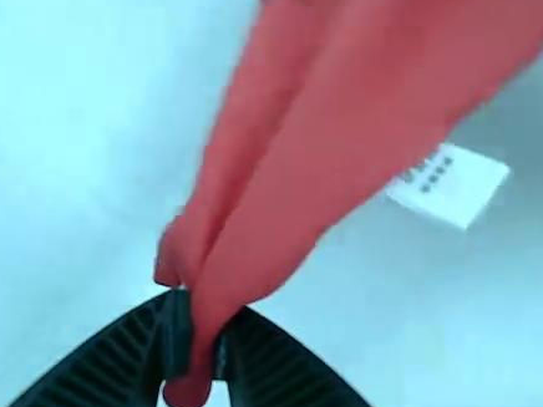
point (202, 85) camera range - 0.279 metres.
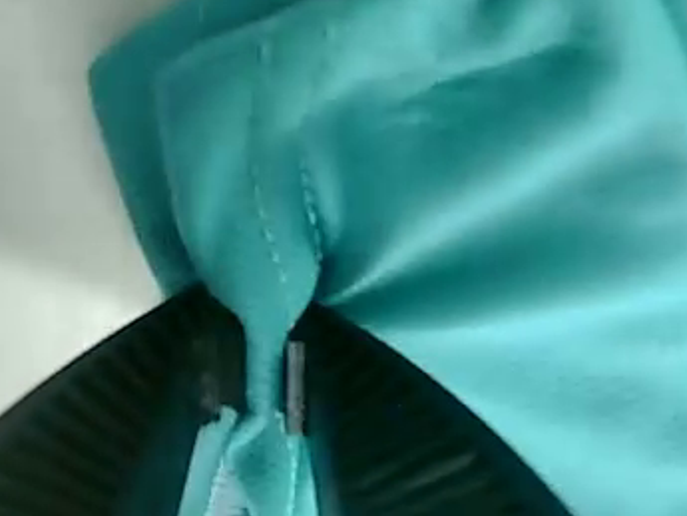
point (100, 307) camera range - 0.112 metres.
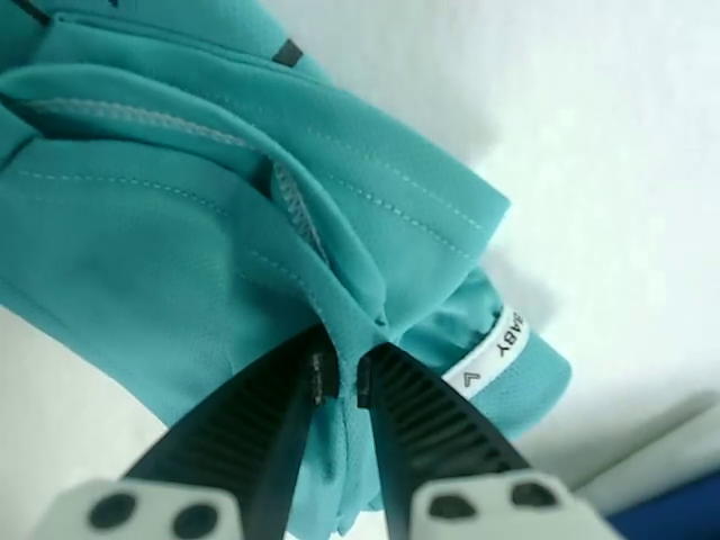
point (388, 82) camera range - 0.124 metres.
